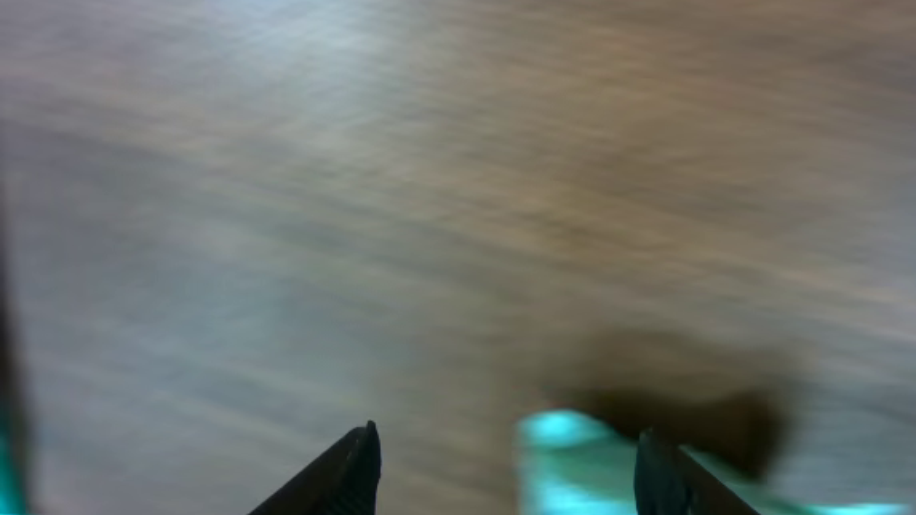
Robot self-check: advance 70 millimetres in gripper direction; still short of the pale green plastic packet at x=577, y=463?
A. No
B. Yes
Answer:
A
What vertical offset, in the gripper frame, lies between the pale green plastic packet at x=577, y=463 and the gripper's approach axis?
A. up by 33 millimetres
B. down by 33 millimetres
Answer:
B
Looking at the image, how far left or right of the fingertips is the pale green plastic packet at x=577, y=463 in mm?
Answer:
right by 19 millimetres
